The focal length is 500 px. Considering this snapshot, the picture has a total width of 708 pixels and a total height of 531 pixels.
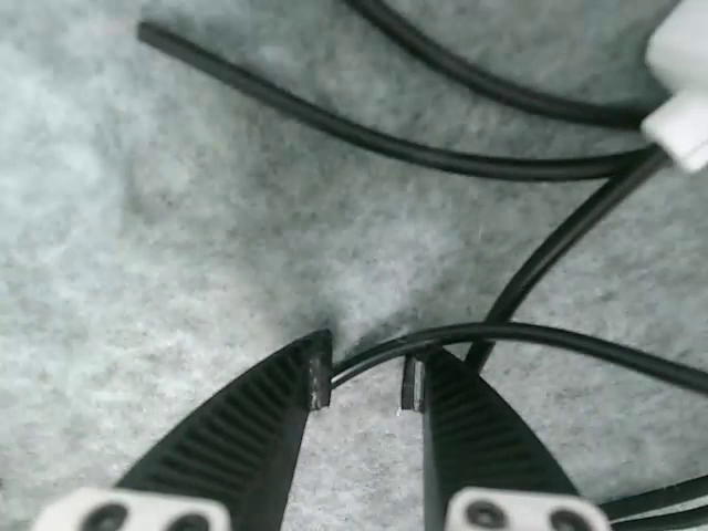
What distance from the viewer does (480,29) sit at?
0.263 ft

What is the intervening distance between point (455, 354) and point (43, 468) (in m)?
0.125

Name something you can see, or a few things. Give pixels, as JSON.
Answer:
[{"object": "thin black cord", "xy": [509, 333]}]

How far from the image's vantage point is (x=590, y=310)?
11.6 centimetres

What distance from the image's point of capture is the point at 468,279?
110 millimetres

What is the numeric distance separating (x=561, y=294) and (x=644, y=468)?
8.3 cm

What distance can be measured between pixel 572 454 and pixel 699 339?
0.051 meters

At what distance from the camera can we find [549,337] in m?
0.104

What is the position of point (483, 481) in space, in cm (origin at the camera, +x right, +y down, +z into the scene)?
(2.2, 3.6, 8.1)

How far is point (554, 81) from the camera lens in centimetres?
8.5

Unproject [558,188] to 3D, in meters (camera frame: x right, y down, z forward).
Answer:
(0.041, -0.014, 0.098)

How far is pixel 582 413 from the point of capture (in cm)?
13.8

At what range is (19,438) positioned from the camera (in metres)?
0.140

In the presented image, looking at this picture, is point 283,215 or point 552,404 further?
point 552,404

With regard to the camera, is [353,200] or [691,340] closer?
[353,200]

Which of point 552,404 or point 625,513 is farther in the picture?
point 625,513

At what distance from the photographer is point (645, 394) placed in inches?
5.29

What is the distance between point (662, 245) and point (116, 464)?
0.506 feet
